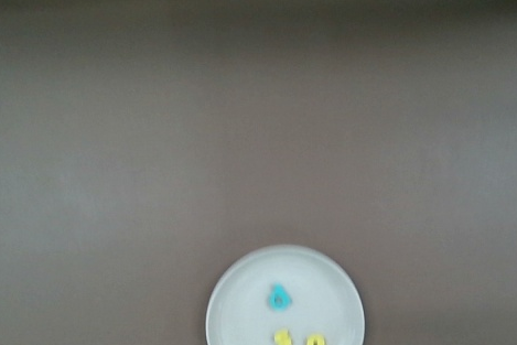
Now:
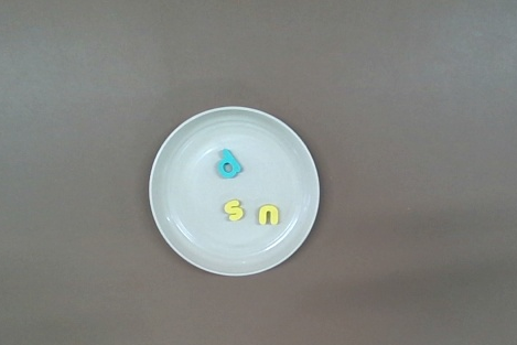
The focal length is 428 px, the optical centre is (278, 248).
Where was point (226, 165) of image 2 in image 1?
[277, 298]
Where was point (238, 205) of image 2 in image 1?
[287, 336]
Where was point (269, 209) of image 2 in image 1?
[316, 341]
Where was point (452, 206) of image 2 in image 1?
[491, 336]
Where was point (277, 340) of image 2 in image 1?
out of view
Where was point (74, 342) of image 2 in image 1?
out of view
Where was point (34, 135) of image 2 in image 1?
[105, 270]
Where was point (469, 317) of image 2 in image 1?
out of view
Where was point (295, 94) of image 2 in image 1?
[340, 235]
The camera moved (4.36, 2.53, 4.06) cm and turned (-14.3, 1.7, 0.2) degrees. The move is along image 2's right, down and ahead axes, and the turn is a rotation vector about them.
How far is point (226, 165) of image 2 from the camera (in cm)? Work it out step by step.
Same point in image 1: (277, 298)
Lens distortion: small
With the camera's turn undone = (277, 298) rotated by (14.3, -1.7, -0.2) degrees = (264, 191)
Parallax in x = 264 - 226 = 38 px
Pixels from centre = 264 - 278 = -14 px
Depth = (focal length * move right - pixels from centre * move ahead) / parallax = (428 * 4.36 - (-14) * 4.06) / 38 = (1866.08 - (-56.84)) / 38 = 1922.92 / 38 = 50.6 cm
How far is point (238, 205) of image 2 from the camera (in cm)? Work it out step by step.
Same point in image 1: (287, 336)
Lens distortion: small
With the camera's turn undone = (287, 336) rotated by (14.3, -1.7, -0.2) degrees = (274, 228)
Parallax in x = 274 - 238 = 36 px
Pixels from centre = 274 - 278 = -4 px
Depth = (focal length * move right - pixels from centre * move ahead) / parallax = (428 * 4.36 - (-4) * 4.06) / 36 = (1866.08 - (-16.24)) / 36 = 1882.32 / 36 = 52.3 cm
